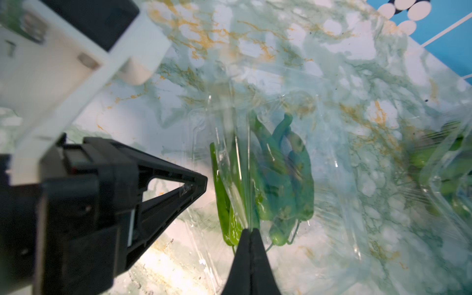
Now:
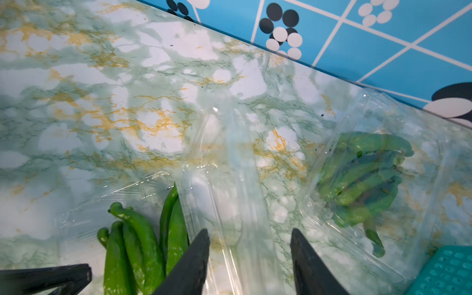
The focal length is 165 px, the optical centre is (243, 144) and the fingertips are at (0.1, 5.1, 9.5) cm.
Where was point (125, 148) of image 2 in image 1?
[221, 73]
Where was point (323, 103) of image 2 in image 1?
[429, 88]
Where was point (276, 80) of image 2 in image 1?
[386, 49]
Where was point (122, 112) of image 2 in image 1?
[223, 34]
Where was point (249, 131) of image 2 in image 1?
[351, 95]
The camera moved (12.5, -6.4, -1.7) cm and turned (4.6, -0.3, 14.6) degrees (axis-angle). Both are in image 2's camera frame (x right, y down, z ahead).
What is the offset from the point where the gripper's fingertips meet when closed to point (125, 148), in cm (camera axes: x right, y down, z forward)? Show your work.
Same point in image 1: (221, 73)
Lens distortion: small
Without the rotation = (221, 73) rotated by (-4.6, 0.3, -14.6) degrees = (207, 96)
Shift in x = 207 − 125 = 82 px
Pixels from centre = 207 − 243 = -36 px
Depth = (focal length × move right − pixels from centre × move ahead) / shift = (165 × 12.5 − (-36) × (-1.7)) / 82 = (2062.5 − 61.2) / 82 = 2001.3 / 82 = 24.4 cm
Right of the camera ≈ -17.6 cm
Down from the camera ≈ 0.5 cm
Offset = (right, down, depth) − fingertips = (-17.6, 0.5, 24.4) − (0.1, 5.1, 9.5) = (-17.7, -4.6, 14.9) cm
Is that point where the fingertips would close? no
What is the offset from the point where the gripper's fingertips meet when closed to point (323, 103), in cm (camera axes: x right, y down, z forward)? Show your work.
Same point in image 1: (429, 88)
Lens distortion: small
Without the rotation = (429, 88) rotated by (-4.6, 0.3, -14.6) degrees = (407, 59)
Shift in x = 407 − 323 = 84 px
Pixels from centre = 407 − 243 = 164 px
Depth = (focal length × move right − pixels from centre × move ahead) / shift = (165 × 12.5 − 164 × (-1.7)) / 84 = (2062.5 − (-278.8)) / 84 = 2341.3 / 84 = 27.9 cm
Right of the camera ≈ 13.4 cm
Down from the camera ≈ -6.5 cm
Offset = (right, down, depth) − fingertips = (13.4, -6.5, 27.9) − (0.1, 5.1, 9.5) = (13.3, -11.6, 18.4) cm
Is that point where the fingertips would close? no
